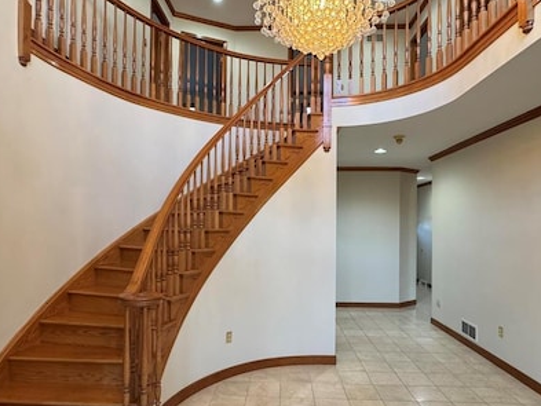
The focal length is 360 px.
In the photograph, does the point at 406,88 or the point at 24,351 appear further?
the point at 406,88

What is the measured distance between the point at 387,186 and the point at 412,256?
58.7 inches

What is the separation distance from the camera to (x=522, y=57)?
7.93 ft

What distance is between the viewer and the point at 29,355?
260 cm

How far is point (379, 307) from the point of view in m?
6.77

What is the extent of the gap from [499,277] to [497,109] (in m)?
1.83

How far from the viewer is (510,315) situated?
3.77 m

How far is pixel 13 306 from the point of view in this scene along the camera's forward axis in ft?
8.60

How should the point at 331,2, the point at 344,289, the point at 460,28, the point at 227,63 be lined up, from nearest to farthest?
the point at 331,2, the point at 460,28, the point at 227,63, the point at 344,289

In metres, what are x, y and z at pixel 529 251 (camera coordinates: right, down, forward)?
(2.52, 0.48, 3.52)

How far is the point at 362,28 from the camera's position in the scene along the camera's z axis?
2.55 meters

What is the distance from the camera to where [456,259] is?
16.5 feet

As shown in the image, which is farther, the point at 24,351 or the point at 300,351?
the point at 300,351

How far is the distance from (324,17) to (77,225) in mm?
2713

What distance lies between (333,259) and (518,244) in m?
1.87

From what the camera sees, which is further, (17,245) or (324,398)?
(324,398)

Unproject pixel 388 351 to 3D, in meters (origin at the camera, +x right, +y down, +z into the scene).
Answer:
(1.48, 1.86, 4.42)

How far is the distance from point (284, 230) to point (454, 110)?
207 cm

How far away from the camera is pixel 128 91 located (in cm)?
390

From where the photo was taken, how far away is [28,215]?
2.78 metres

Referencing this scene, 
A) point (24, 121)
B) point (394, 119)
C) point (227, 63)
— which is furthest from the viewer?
point (227, 63)

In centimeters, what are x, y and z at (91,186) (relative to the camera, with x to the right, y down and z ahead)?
(-173, -15, 347)

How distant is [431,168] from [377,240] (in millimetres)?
1601
